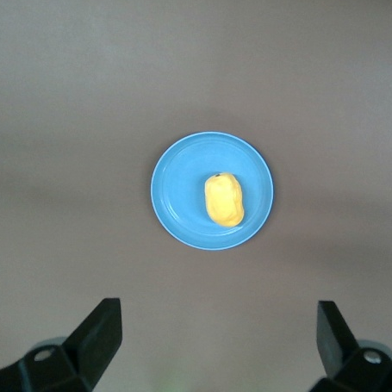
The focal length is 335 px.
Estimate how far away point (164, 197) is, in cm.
55.7
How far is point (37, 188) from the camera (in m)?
0.564
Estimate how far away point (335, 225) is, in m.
0.579
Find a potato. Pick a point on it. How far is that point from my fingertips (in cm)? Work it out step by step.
Where the fingertips would meet: pixel (222, 308), depth: about 16.4 cm
Potato: pixel (223, 199), depth: about 51.9 cm
Ahead = object depth - fingertip depth = 51.9 - 16.4 = 35.5 cm
Right of the fingertips: about -2.1 cm
Down from the fingertips: about -4.0 cm
Distance = sqrt(ahead^2 + right^2 + down^2) = sqrt(35.5^2 + (-2.1)^2 + (-4.0)^2) = 35.8 cm
